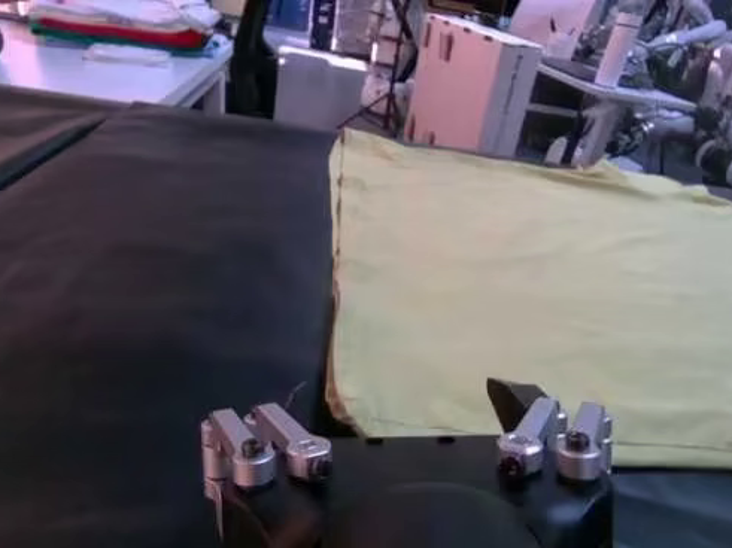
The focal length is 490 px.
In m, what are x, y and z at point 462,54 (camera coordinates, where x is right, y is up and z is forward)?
(0.278, 0.626, 1.385)

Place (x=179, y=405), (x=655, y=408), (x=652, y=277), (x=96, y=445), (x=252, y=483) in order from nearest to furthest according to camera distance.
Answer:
(x=252, y=483), (x=96, y=445), (x=179, y=405), (x=655, y=408), (x=652, y=277)

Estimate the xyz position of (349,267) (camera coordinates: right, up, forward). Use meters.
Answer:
(-0.012, 0.005, 0.367)

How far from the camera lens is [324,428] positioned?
261 mm

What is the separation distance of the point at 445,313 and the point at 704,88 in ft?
16.332

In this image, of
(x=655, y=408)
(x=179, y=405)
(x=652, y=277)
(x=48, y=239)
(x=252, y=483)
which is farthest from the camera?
(x=652, y=277)

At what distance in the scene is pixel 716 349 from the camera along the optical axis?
1.140 feet

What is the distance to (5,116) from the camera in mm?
514

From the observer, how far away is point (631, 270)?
43.7 centimetres

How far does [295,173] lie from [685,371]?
1.243ft

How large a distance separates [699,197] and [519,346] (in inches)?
19.42

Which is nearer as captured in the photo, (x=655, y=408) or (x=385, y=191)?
(x=655, y=408)

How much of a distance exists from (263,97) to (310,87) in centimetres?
268.9

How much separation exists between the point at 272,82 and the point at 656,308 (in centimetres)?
182.3

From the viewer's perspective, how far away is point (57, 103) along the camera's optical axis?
0.569 meters

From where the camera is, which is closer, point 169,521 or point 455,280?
point 169,521

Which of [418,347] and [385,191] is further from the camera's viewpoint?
[385,191]

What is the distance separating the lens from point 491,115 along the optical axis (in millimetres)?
1246

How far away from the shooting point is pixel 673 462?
25.1 centimetres

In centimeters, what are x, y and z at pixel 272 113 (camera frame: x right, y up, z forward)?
(-37.2, 63.8, 196.3)

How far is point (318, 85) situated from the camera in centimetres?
449.5

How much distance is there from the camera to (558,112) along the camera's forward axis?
3.800 metres

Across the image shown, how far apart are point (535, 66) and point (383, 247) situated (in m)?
1.035
